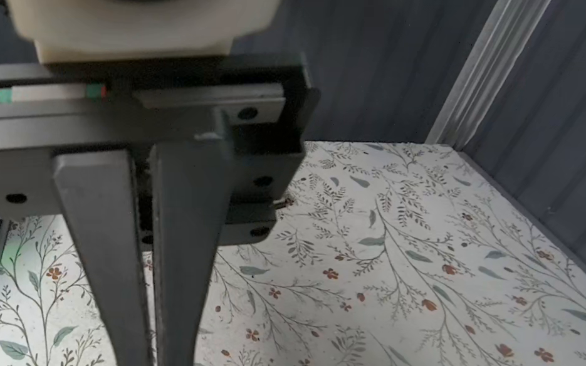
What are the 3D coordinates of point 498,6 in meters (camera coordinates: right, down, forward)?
(0.292, -0.247, 0.809)

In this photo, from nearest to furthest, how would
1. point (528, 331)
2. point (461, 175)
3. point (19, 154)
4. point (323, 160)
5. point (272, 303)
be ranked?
1. point (19, 154)
2. point (272, 303)
3. point (528, 331)
4. point (323, 160)
5. point (461, 175)

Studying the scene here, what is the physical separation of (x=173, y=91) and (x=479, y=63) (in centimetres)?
80.9

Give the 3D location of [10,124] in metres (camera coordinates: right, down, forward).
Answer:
(-0.070, -0.015, 0.092)

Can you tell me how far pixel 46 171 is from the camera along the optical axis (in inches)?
3.92

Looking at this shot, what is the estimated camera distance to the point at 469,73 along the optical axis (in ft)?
2.801

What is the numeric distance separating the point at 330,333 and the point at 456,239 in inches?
10.33

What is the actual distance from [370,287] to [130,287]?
45.0 centimetres

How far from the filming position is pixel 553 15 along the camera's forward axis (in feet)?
2.554

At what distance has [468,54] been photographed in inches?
33.32

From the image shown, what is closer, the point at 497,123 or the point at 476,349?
the point at 476,349

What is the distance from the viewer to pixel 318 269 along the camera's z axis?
51.6 centimetres

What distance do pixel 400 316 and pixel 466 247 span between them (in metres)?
0.174

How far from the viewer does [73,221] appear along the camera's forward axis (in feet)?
0.298

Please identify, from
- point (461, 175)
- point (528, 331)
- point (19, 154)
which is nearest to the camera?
point (19, 154)

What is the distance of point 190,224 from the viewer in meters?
0.101

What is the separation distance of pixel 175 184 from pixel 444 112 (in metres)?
0.847

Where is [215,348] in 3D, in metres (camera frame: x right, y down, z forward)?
(-0.072, 0.147, 0.387)

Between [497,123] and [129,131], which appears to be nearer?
[129,131]

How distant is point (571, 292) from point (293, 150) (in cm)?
58.1

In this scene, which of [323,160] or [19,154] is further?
[323,160]

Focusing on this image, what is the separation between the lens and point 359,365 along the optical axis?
425 mm

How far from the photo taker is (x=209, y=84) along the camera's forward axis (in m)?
0.119
